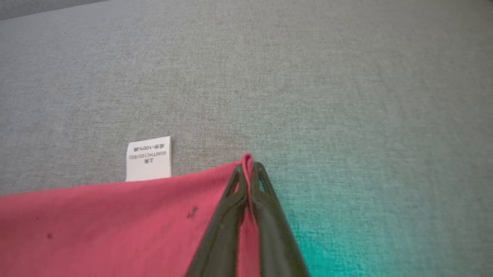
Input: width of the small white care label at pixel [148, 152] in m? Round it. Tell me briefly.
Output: Close to 0.03 meters.
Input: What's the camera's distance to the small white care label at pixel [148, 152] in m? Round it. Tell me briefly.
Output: Roughly 0.11 meters.
